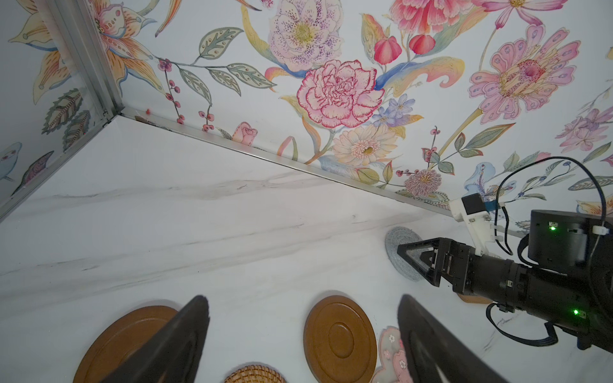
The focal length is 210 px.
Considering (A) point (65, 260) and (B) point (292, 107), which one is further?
(B) point (292, 107)

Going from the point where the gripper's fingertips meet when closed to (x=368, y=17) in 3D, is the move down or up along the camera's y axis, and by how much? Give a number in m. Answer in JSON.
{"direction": "up", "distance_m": 0.289}

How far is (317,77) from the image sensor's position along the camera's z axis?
393mm

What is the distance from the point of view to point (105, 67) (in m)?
0.400

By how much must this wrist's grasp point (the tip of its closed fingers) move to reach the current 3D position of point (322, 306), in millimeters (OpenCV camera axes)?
(30, 118, 230)

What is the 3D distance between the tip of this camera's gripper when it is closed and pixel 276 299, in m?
0.252

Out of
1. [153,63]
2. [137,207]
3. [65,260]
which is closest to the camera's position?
[65,260]

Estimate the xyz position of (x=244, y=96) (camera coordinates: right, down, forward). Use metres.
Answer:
(-0.117, -0.166, 0.429)

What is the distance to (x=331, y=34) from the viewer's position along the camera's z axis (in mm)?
344

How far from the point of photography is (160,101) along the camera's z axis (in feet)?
1.480

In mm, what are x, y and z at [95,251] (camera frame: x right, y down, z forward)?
(-278, 81, 287)

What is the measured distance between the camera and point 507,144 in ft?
1.493

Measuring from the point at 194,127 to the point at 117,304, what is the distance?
1.133 ft

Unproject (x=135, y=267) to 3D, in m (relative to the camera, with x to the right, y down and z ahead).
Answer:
(-0.226, 0.103, 0.289)

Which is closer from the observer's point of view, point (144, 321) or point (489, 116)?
point (144, 321)

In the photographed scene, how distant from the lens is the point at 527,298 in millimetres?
267

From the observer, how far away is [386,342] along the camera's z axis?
0.330m

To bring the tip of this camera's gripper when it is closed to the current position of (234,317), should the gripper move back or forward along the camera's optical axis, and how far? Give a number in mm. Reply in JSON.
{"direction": "forward", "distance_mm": 196}

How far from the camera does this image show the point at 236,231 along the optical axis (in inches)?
14.19

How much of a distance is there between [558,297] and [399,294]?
0.192 meters

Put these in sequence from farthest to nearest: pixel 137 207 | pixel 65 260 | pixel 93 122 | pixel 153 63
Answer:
pixel 93 122 > pixel 153 63 > pixel 137 207 > pixel 65 260

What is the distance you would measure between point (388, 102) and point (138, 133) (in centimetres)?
48.4

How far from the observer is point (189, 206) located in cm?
36.1

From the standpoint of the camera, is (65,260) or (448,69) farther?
(448,69)

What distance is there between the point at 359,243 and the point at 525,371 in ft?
1.111

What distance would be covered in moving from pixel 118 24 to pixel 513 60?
650 millimetres

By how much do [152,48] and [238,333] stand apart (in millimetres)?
458
